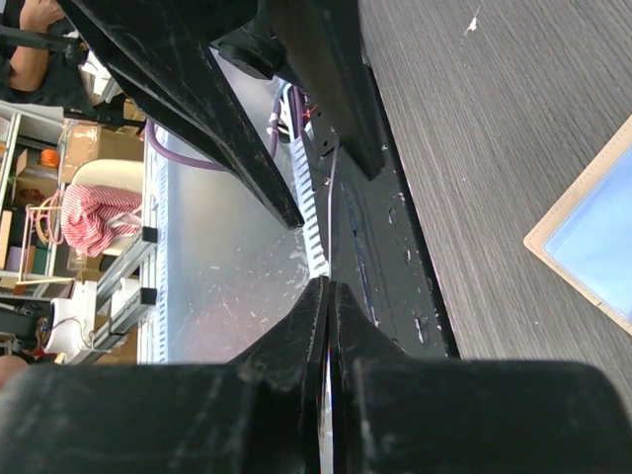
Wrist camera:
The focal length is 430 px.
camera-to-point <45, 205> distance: 3.58 metres
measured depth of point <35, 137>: 4.11 metres
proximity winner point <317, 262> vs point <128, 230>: point <317, 262>
